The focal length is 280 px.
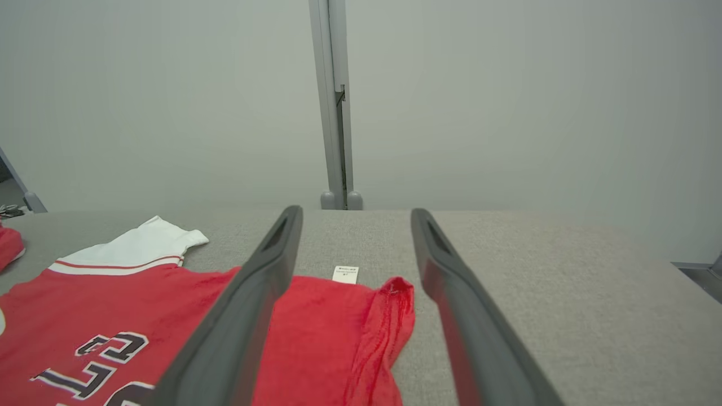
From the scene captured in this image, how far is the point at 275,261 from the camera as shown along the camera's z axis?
78 mm

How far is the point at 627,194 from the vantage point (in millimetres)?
616

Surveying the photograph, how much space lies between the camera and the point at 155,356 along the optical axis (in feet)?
0.681

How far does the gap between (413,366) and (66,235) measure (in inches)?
19.91

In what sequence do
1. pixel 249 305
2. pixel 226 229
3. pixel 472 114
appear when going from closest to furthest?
pixel 249 305 → pixel 226 229 → pixel 472 114

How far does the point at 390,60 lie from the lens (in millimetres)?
538

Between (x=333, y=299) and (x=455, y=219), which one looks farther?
(x=455, y=219)

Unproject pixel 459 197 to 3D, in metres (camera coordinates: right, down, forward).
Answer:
(0.251, -0.007, 0.673)

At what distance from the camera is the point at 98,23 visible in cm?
55.0

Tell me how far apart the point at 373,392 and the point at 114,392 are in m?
0.186

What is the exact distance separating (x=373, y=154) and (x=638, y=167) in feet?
1.947

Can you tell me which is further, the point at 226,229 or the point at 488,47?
the point at 488,47

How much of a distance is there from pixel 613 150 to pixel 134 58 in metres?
1.062

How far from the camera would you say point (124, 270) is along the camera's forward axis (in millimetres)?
300

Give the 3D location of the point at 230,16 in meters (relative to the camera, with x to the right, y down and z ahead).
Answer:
(-0.248, -0.360, 0.525)

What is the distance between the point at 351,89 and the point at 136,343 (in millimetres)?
528

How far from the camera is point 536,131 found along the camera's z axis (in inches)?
22.63

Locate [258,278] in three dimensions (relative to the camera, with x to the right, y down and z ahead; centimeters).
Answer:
(-2.7, 2.1, 7.3)

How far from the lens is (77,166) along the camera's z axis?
73.9cm

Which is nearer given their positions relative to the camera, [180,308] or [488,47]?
[180,308]

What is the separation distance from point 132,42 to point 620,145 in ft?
3.503

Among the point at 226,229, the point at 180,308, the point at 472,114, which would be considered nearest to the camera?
the point at 180,308

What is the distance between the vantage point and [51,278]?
11.41 inches
